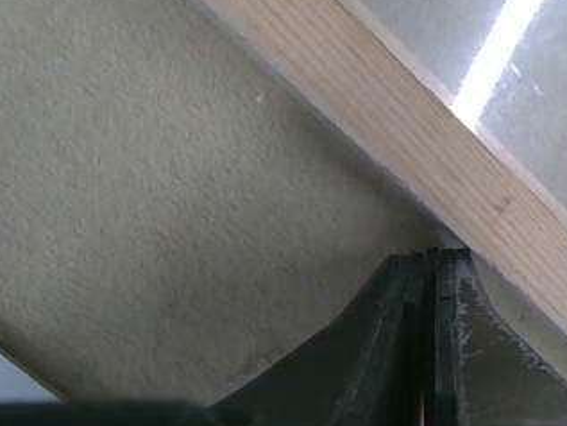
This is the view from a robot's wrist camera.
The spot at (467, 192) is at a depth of 13.7cm.
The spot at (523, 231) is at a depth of 14.2cm.
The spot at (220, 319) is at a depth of 14.6cm.
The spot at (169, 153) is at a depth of 13.7cm.
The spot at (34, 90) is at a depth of 13.1cm.
